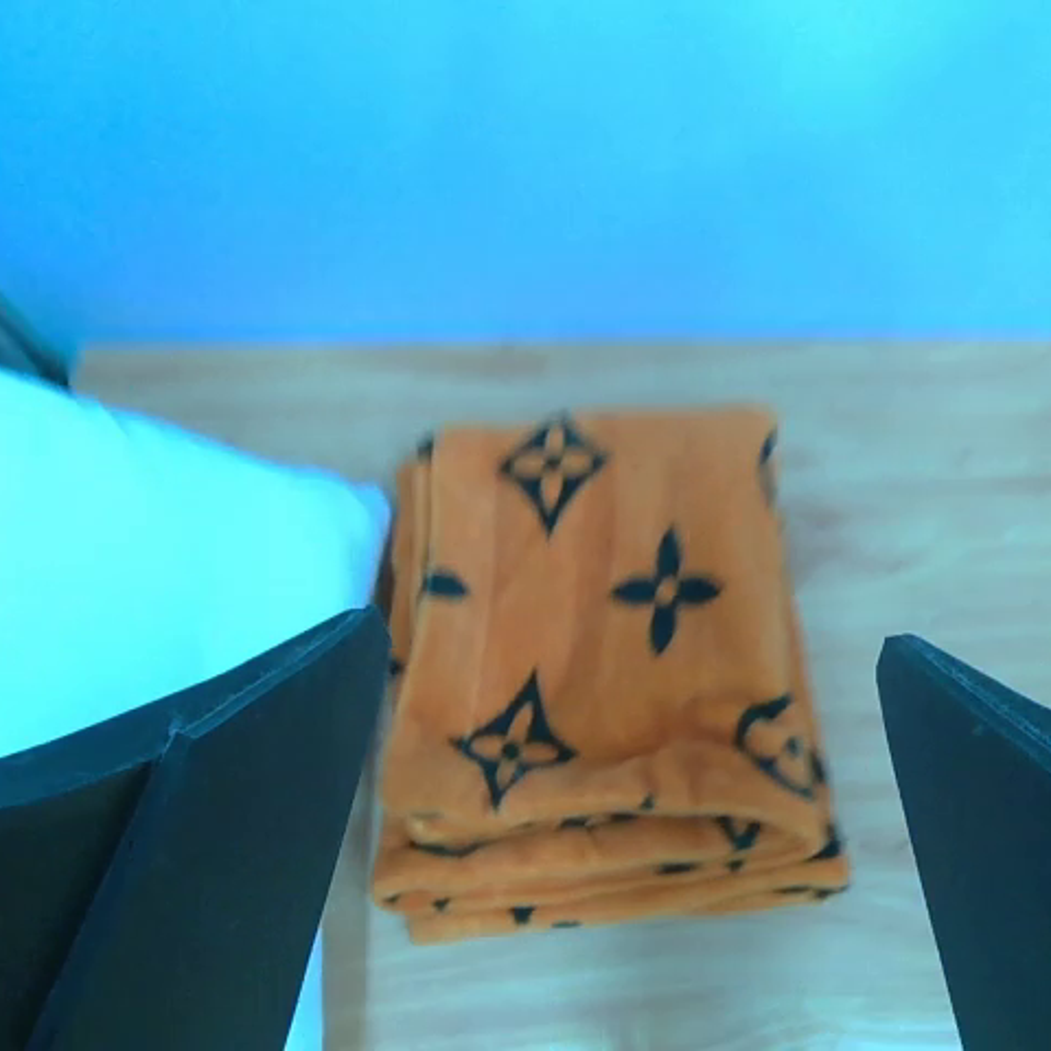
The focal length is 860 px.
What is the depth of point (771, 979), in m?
0.42
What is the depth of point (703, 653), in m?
0.40
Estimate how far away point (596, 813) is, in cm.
38.1
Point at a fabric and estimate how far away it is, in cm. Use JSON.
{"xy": [603, 760], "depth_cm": 39.7}
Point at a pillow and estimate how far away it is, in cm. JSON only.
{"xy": [66, 513], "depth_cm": 30.7}
